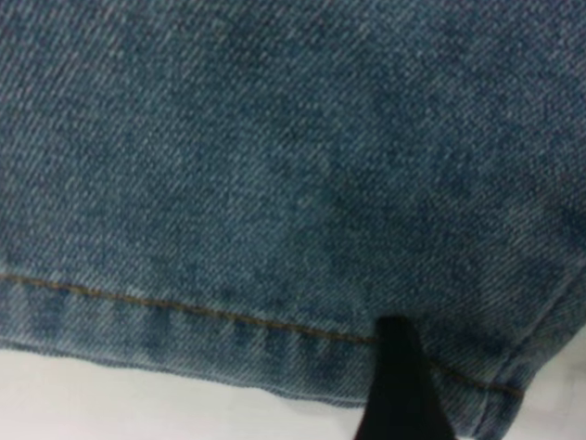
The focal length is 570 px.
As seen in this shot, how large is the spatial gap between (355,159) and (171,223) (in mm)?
40

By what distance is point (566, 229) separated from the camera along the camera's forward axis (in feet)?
0.387

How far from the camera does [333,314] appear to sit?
12.3cm

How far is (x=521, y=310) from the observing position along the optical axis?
12.4 centimetres

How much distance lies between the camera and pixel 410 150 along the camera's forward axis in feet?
0.373

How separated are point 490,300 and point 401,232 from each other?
25 mm

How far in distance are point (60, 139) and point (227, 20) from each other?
0.041 meters

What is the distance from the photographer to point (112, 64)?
0.110 m

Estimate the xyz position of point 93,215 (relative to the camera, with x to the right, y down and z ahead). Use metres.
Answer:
(-0.041, -0.001, 0.118)

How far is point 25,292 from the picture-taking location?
0.120 metres

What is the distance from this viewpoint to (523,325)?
125 millimetres

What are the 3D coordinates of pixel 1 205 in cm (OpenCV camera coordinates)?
(-5.8, -0.3, 11.5)

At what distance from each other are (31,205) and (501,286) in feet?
0.325

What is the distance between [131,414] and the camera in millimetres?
133

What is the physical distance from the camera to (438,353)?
123 millimetres

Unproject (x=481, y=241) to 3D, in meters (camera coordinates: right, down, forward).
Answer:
(0.040, 0.005, 0.119)

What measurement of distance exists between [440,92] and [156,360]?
8.2 centimetres

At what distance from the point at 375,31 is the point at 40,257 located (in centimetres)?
8.2
